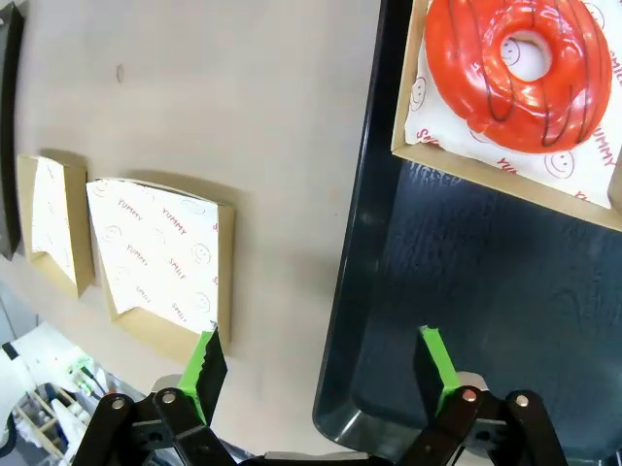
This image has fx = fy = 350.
Depth check: which is nearer the camera, the spot at pixel [184, 423] or the spot at pixel [433, 277]?
Going with the spot at pixel [184, 423].
Range to the spot at pixel [356, 131]? Round it.
8 inches or so.
Range to the spot at pixel [358, 312]? Round it.
Depth: 8 inches.
If you stretched a string from the spot at pixel [184, 423] straight to the spot at pixel [358, 312], how long would it be? Round it.
Approximately 5 inches.
From where this photo was taken, how far away is the spot at pixel [548, 16]? Round it.
4 inches from the camera.
